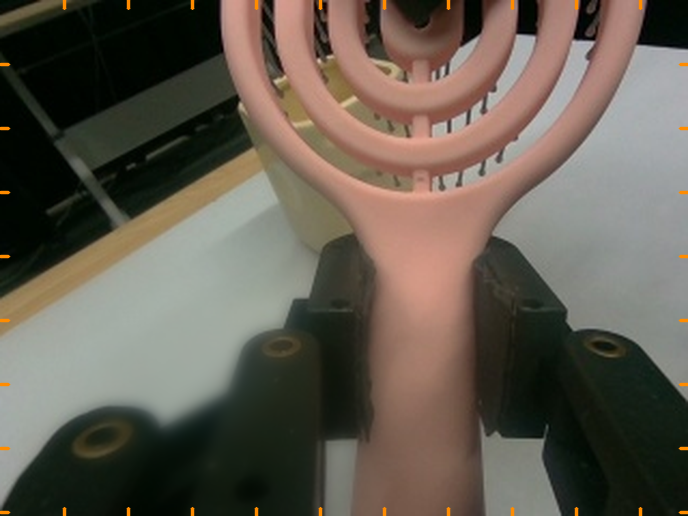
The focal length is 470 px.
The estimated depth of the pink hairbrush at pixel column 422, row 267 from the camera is 9.1cm.
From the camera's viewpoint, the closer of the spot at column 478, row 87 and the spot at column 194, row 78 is the spot at column 478, row 87.
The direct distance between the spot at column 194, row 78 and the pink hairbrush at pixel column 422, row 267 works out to 182.1cm.
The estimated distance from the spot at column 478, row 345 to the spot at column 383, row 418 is 2.4cm.
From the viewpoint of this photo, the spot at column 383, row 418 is 9.3cm away.
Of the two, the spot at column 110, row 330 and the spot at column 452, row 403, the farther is the spot at column 110, row 330.
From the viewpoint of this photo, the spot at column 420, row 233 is 9.0cm away.
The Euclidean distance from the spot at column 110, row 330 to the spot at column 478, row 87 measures 33.4cm.
